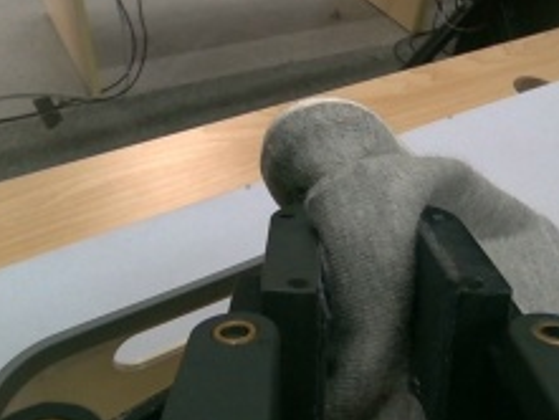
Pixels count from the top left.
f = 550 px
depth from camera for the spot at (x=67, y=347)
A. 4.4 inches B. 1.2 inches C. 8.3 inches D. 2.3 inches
C
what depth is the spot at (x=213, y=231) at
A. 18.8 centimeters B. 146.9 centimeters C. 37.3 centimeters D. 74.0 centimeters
C
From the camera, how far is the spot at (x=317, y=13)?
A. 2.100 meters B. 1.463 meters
A
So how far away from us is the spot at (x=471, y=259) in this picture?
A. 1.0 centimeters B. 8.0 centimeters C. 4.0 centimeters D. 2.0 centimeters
B
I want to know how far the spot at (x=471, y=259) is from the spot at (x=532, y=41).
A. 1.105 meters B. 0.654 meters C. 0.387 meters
B
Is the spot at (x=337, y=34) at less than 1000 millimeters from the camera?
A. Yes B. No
B
